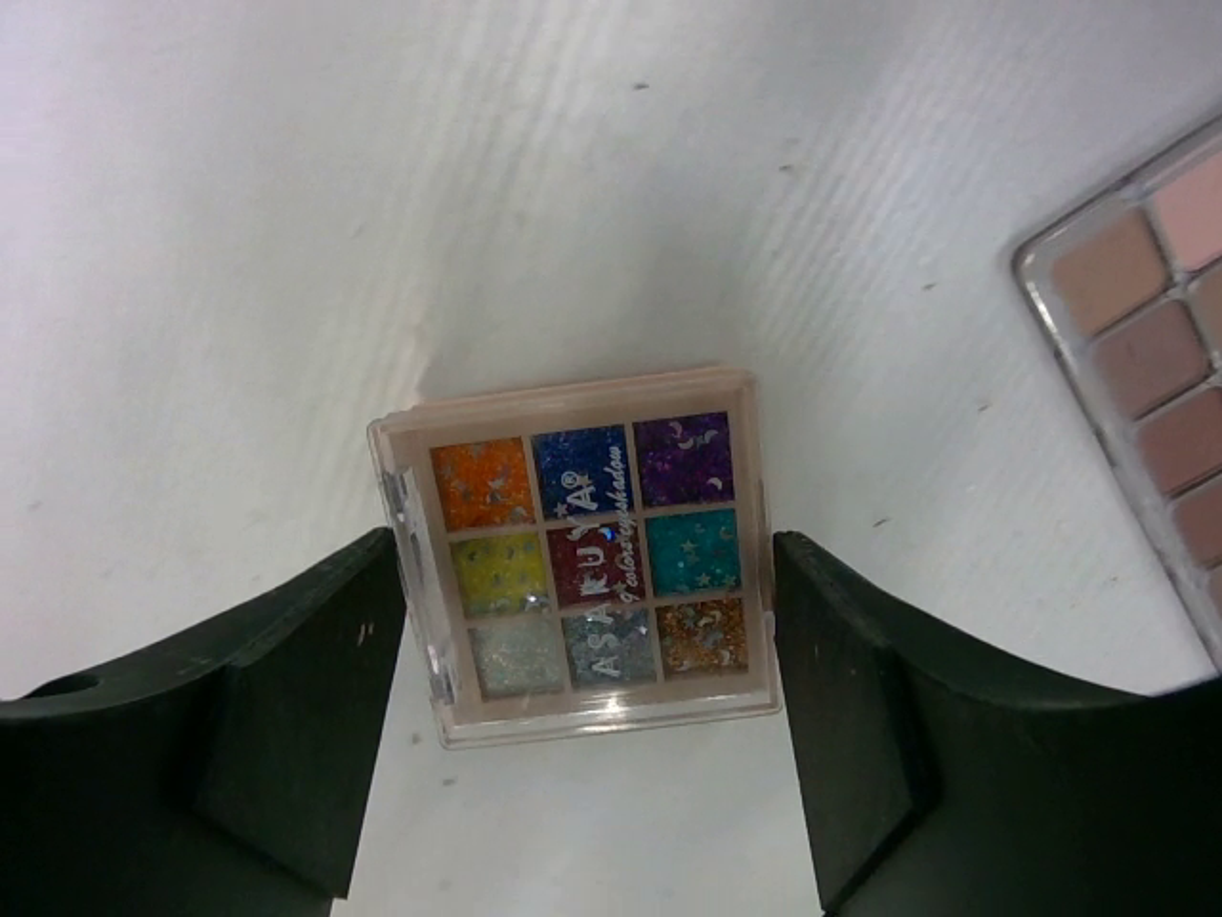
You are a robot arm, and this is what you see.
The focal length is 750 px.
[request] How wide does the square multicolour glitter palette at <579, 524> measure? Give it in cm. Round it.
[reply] 7 centimeters
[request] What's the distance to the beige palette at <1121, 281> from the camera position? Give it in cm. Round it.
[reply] 14 centimeters
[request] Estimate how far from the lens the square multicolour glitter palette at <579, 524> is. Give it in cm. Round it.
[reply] 14 centimeters
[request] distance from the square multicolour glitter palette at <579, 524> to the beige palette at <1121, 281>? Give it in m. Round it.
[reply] 0.11 meters
